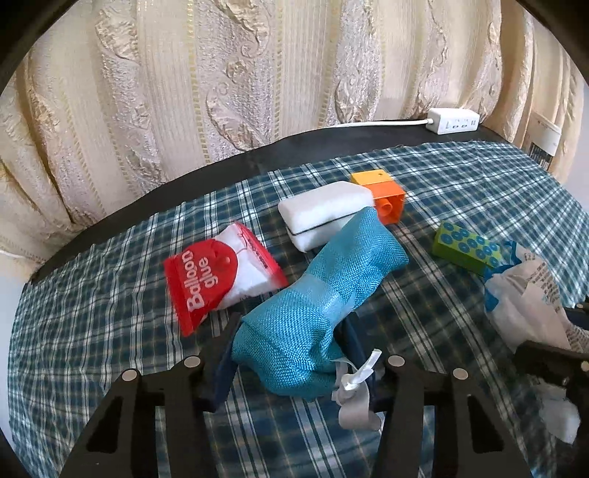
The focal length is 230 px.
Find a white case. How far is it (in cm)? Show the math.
Position in the image: (324, 213)
Edges: (286, 229), (372, 194)
Size in the image = sqrt((372 - 286)^2 + (229 - 194)^2) = 93 px
Physical size ≈ 6.5 cm
Distance = focal length * physical size / size in the image = 230 * 6.5 / 93 = 16.1 cm
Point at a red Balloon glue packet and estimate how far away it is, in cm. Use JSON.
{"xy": [217, 279], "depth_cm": 13.7}
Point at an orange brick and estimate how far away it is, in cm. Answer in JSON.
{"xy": [387, 195], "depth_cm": 15.5}
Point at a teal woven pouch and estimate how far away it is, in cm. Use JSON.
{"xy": [324, 291], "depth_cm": 10.1}
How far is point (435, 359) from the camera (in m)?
0.107
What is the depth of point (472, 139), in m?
0.293
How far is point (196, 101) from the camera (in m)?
0.204
